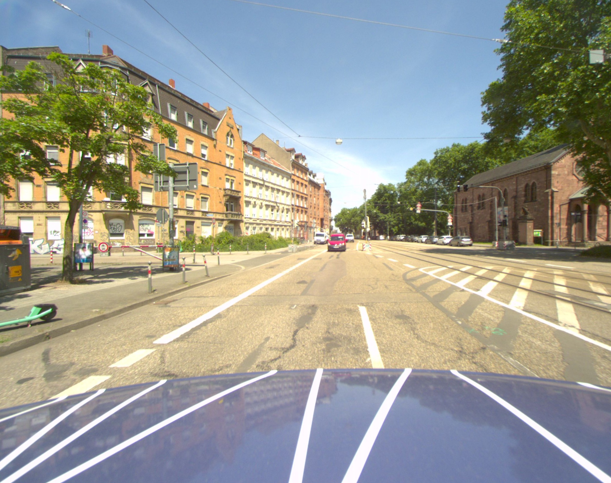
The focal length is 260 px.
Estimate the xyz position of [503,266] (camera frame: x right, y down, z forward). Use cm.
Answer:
(889, 112, 1127)

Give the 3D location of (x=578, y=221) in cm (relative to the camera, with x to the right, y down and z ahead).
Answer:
(3208, -231, 2892)

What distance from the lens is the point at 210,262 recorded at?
17.5 metres

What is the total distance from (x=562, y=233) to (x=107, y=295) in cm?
4150

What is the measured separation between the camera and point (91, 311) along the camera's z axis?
6.20m

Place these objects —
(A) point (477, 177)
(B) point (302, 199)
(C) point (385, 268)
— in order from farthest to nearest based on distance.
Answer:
(B) point (302, 199)
(A) point (477, 177)
(C) point (385, 268)

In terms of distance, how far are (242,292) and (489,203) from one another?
43.3m

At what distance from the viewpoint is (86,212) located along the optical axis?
2407 centimetres

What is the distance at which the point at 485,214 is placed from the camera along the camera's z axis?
40056 mm

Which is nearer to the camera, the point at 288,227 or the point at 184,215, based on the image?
the point at 184,215

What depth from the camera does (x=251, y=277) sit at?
1132 centimetres

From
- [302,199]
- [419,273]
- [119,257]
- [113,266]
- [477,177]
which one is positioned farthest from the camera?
[302,199]

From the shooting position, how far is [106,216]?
25.8 meters

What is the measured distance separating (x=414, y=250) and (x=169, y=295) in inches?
762

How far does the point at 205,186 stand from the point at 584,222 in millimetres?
45208

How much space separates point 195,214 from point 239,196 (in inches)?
312

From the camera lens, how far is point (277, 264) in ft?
53.5

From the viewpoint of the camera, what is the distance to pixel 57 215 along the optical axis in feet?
84.4

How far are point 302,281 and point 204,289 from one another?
11.3 feet

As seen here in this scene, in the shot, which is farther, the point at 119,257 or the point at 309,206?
the point at 309,206

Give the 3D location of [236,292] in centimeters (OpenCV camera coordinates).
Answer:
(-214, 161, 836)

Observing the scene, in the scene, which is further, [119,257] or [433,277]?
[119,257]

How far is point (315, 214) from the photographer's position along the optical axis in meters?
68.8
